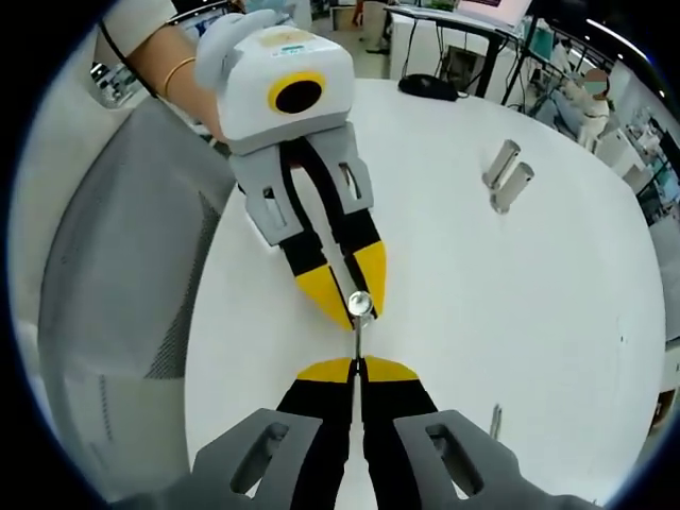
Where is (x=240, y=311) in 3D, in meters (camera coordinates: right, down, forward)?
(-0.097, 0.046, 0.177)

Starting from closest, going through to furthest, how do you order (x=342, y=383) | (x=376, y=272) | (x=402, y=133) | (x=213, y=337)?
(x=342, y=383), (x=376, y=272), (x=213, y=337), (x=402, y=133)

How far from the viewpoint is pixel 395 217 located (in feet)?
0.682

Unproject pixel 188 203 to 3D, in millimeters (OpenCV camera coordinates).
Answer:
(-179, -61, 196)

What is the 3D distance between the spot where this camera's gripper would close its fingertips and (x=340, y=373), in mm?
42

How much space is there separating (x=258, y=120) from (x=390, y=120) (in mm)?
245

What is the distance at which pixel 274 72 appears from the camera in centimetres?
6.5

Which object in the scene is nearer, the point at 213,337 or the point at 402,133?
the point at 213,337

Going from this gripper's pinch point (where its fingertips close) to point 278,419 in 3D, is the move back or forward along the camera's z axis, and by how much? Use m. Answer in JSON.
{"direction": "back", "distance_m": 0.074}

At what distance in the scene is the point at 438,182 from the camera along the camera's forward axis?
0.225 metres

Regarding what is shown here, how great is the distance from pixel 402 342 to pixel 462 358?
0.181 feet

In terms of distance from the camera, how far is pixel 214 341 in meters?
0.166

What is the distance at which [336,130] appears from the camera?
129mm

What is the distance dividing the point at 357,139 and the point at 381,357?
0.800 feet

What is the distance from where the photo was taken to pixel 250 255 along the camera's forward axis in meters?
0.197

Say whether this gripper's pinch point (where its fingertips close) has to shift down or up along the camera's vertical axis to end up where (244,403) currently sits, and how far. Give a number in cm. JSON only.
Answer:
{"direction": "down", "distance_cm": 5.9}

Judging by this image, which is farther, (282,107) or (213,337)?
(213,337)

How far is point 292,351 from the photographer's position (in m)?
0.164

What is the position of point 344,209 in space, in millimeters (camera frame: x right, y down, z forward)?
(-4, -29, 132)

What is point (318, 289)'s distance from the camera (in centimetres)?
12.6

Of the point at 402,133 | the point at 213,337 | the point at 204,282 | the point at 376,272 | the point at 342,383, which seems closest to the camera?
the point at 342,383

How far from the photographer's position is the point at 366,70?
2.024 metres

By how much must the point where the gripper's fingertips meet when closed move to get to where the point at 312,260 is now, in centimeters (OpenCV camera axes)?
(-2.6, -6.1, 0.0)

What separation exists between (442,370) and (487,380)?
47mm

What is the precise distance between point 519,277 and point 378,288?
157 mm

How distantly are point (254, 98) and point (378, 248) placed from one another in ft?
0.353

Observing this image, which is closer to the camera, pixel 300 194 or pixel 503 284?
pixel 503 284
